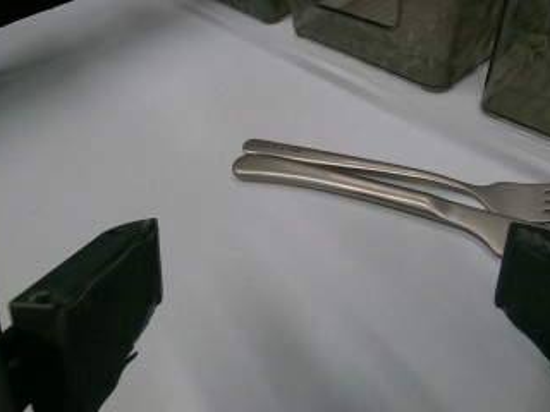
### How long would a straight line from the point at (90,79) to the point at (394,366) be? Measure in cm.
32.7

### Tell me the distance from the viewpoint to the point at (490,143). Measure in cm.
19.0

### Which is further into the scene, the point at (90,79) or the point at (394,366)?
point at (90,79)

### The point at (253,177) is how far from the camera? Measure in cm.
20.4

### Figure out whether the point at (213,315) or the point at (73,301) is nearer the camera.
point at (73,301)

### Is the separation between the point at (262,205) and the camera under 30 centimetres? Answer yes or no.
Yes.

